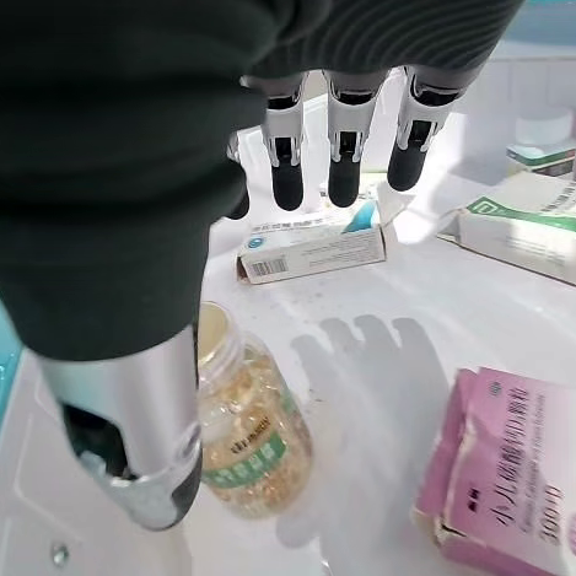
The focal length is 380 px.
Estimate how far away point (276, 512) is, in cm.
18.2
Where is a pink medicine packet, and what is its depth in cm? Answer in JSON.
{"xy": [552, 478], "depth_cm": 13.8}
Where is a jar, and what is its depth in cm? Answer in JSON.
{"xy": [257, 441], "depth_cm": 15.5}
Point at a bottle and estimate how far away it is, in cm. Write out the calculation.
Location: (543, 149)
Edge pixels: (540, 173), (547, 108)
Size in pixels = sqrt((547 - 540)^2 + (173 - 108)^2) = 65 px
Actual size: about 5.1 cm
Distance = focal length * actual size / size in pixels = 380 * 5.1 / 65 = 29.8 cm
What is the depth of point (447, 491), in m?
0.143
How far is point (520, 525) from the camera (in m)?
0.129
